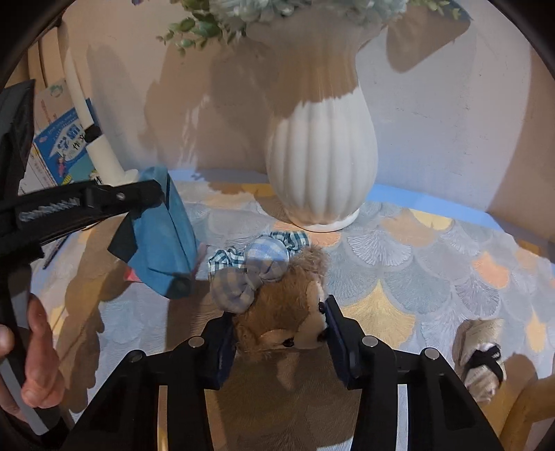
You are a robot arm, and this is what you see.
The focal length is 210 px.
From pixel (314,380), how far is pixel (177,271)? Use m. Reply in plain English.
Straight-line distance, pixel (314,380) to pixel (177,271): 0.112 meters.
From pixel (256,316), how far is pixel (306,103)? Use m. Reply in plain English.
Straight-line distance, pixel (256,316) to pixel (306,103): 0.120 meters.
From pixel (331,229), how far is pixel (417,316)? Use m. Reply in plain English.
Straight-line distance, pixel (331,229) to pixel (417,316): 0.098 meters.
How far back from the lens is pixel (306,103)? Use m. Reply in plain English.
The estimated depth of pixel (306,103) from the camera is 0.106 meters.
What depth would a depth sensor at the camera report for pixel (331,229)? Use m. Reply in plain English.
Measured from the camera, pixel (331,229) is 0.175 meters away.
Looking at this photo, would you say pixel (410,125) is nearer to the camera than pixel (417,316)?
no
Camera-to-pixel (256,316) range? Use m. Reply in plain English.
The distance from the camera to pixel (256,316) is 0.090 meters.
